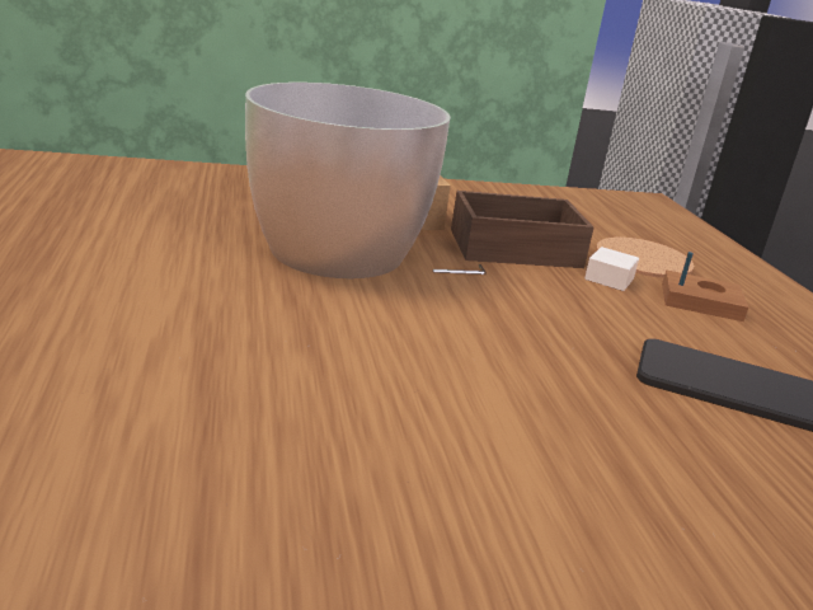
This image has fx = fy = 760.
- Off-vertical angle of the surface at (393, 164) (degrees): 2
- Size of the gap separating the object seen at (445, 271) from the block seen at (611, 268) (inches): 4
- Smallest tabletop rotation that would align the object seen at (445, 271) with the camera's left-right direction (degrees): 10
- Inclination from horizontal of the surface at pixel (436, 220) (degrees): 90
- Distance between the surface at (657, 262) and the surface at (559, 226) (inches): 5
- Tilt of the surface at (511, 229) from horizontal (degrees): 90
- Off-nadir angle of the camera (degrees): 65
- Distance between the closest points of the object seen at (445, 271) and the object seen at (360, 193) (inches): 1
